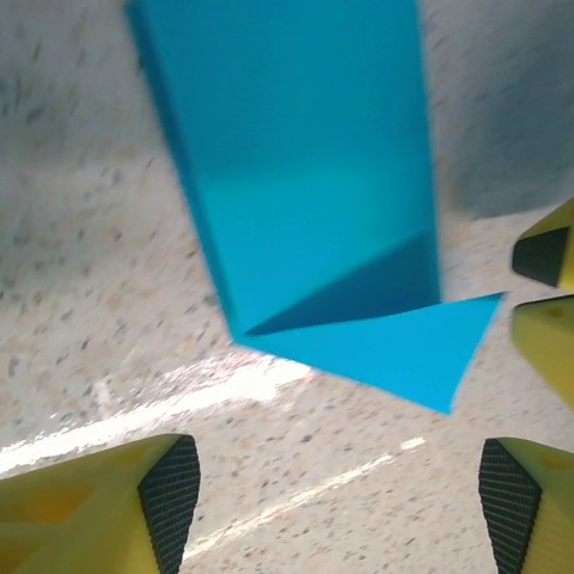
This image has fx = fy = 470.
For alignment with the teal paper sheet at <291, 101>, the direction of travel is left.
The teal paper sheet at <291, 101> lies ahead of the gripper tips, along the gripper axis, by 8.8 centimetres.
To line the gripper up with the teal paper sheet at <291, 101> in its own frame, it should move 1.6 centimetres to the left and 5.8 centimetres up.
